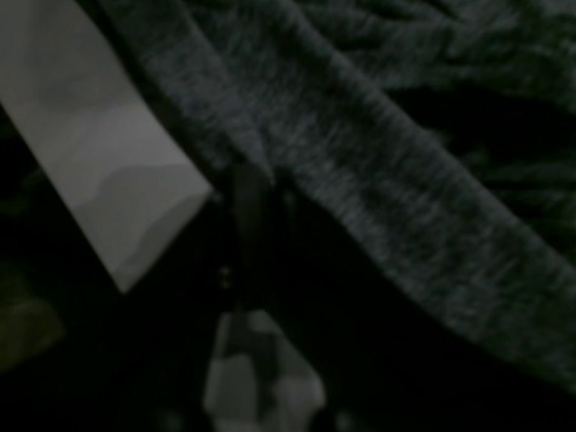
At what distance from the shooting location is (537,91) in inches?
3.95

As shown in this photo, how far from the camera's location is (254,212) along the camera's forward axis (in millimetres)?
102

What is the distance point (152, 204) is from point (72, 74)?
0.074m

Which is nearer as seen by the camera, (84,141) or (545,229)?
(545,229)

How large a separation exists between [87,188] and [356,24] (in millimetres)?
122

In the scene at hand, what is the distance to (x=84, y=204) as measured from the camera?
132 mm

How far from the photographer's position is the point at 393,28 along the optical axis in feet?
0.408

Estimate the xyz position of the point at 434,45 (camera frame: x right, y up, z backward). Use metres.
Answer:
(0.050, 0.059, -0.120)

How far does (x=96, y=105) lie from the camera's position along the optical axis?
140 mm

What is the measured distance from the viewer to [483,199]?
98 mm

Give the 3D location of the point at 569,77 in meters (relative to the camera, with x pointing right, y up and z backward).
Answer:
(0.076, 0.038, -0.097)

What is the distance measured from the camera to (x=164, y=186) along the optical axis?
13.0cm

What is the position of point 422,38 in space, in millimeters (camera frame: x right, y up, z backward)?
(46, 62, -122)

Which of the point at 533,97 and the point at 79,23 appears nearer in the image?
the point at 533,97

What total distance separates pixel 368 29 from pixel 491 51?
0.042 meters

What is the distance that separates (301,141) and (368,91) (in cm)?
2.6

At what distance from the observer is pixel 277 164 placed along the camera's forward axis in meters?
0.117

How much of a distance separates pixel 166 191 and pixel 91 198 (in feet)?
0.107

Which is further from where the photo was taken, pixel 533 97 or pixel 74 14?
pixel 74 14

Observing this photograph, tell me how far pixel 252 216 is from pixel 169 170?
0.049 metres

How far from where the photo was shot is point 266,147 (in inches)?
4.68
